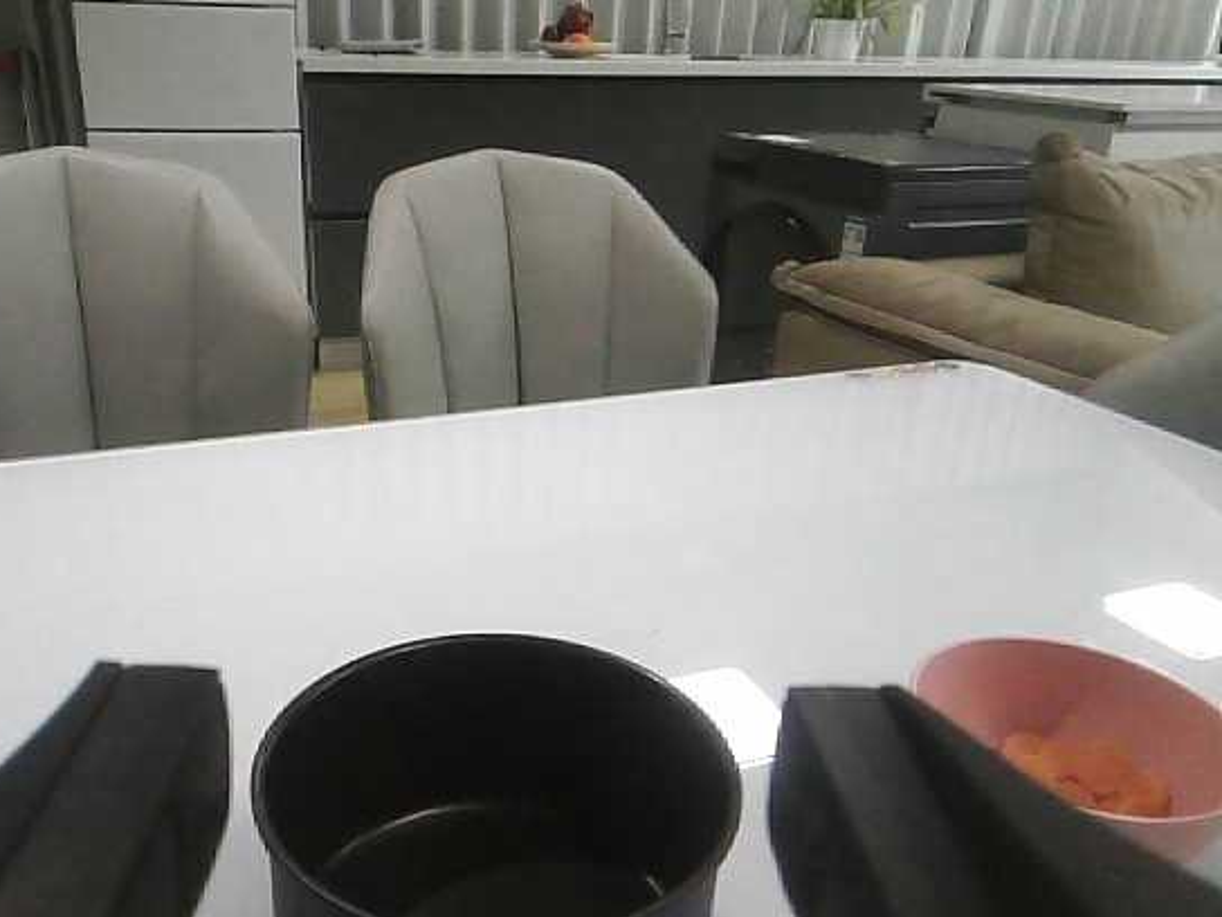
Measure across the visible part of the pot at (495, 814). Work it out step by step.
True size ≈ 14.0 cm
Edges: (270, 856), (724, 856)
Size in the image = 724 − 270 = 454 px
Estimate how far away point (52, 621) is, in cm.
62.3
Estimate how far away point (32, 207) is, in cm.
119.0
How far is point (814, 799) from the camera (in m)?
0.098
